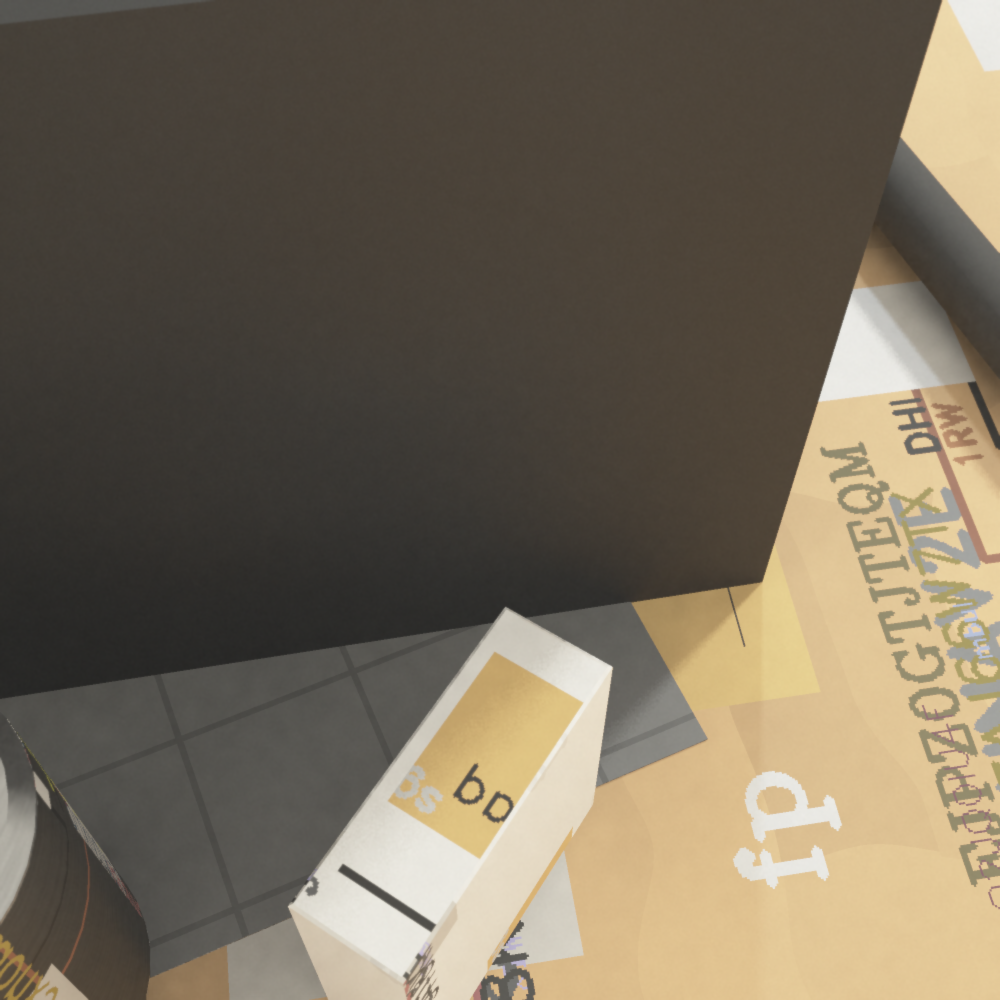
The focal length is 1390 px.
is the box at x=460, y=824 closer than 18 cm to the camera
(yes/no)
Answer:
no
Work out how much farther point x=809, y=535 lies from the camera than point x=482, y=804 does. No need to be exact.
Answer:
13 cm
What's the camera-distance offset of point x=225, y=598 beyond point x=444, y=922? No need to be exact.
Answer:
9 cm
How far away does point x=116, y=194 sit from the point where this was shot? No need to be exact.
Answer:
25 cm
Give me the range from the camera to point x=337, y=368. No need to be exact.
Answer:
30 cm
